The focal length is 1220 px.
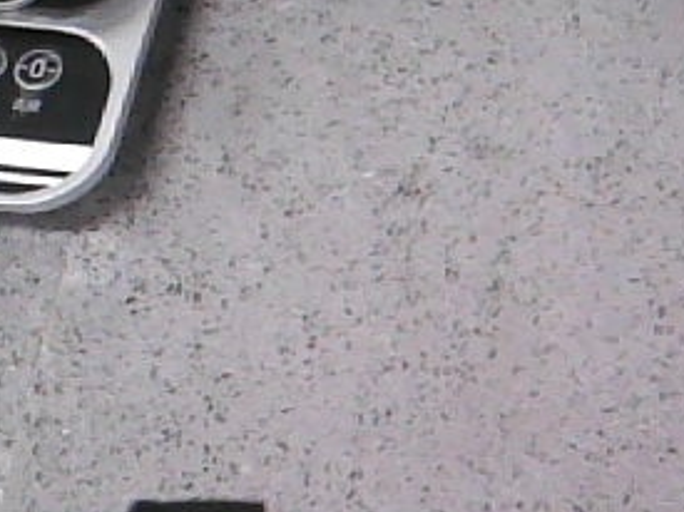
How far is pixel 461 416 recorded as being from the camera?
289 millimetres

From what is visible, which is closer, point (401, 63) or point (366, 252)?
point (366, 252)

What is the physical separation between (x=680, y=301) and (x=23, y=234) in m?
0.167

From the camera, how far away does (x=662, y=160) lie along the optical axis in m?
0.314

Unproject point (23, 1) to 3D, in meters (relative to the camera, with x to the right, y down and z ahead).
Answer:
(-0.079, -0.064, 0.322)

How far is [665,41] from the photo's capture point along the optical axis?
1.084ft

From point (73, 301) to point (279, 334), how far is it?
0.172 ft

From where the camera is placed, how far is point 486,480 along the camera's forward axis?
0.923 ft

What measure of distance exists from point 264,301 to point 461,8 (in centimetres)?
10.2

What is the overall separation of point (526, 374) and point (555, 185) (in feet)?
0.174

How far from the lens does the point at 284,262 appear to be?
1.027 feet

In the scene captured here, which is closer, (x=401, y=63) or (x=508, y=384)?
(x=508, y=384)

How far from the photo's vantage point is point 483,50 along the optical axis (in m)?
0.336

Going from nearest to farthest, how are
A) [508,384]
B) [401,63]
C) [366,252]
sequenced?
[508,384], [366,252], [401,63]

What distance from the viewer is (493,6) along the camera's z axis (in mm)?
342

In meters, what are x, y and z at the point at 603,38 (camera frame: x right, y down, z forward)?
(0.072, -0.060, 0.333)

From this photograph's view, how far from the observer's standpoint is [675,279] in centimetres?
29.8

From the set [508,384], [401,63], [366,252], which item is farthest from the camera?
[401,63]

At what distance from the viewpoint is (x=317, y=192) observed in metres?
0.321

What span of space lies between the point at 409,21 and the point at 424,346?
9.9 cm

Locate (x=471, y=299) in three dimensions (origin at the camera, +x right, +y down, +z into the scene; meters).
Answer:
(0.032, 0.011, 0.302)

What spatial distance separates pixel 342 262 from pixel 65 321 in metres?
0.069
